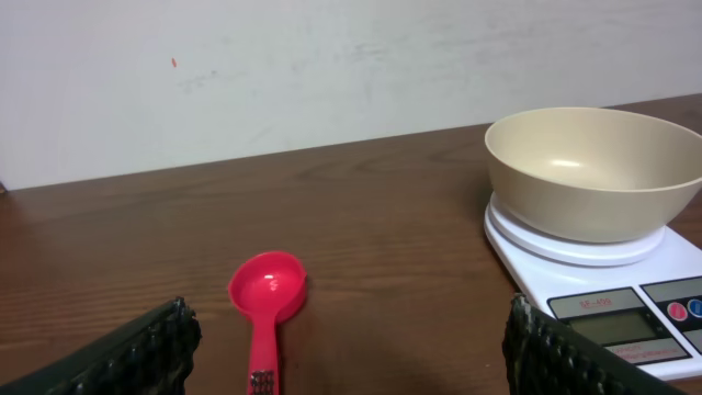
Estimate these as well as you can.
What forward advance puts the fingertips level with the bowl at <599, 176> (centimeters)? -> ~26.3 centimetres
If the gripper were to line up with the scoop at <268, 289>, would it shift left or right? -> left
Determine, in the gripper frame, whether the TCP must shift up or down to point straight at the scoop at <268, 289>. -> down
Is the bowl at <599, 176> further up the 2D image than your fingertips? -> yes
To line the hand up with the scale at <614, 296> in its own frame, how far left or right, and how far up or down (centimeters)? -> right 19.4 centimetres, down 11.0 centimetres
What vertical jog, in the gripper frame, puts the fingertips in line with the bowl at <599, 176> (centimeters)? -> down 6.6 centimetres
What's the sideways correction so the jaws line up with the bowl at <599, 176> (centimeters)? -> right 24.9 centimetres
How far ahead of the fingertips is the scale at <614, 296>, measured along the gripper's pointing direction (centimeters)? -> ~13.3 centimetres
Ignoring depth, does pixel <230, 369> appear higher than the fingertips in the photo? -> no
